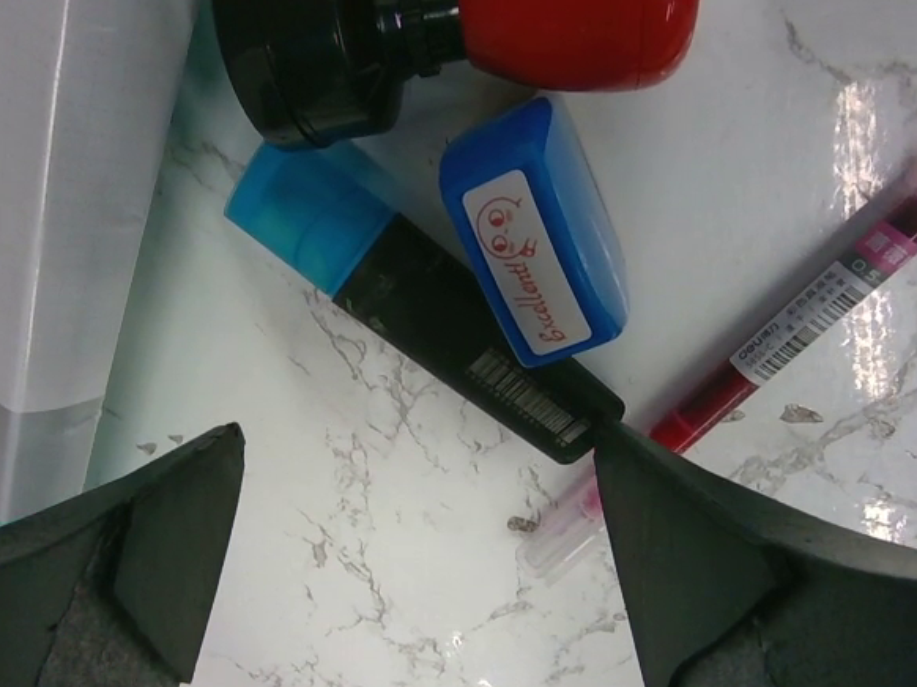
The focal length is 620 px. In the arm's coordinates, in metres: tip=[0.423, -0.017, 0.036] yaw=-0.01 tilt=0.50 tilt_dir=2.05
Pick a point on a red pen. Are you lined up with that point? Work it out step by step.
Red pen: at (889, 243)
Where the gripper would land: (438, 392)
Error right in the picture ≈ 0.094 m
Error up in the picture ≈ 0.050 m
Picture right, in the arm's axes = (cos(yaw), sin(yaw)) = (cos(-0.01), sin(-0.01)) = (1.000, -0.010)
Picture up, in the arm's axes = (-sin(yaw), cos(yaw)) = (0.010, 1.000)
Move = error right × picture right + error up × picture up = 0.094 × (1.000, -0.010) + 0.050 × (0.010, 1.000) = (0.095, 0.049) m
New position = tip + move = (0.423, -0.017) + (0.095, 0.049) = (0.518, 0.032) m
Distance to move = √(0.095² + 0.049²) = 0.107 m
Lined up (within 0.02 m)? 0.107 ≥ 0.02, so no
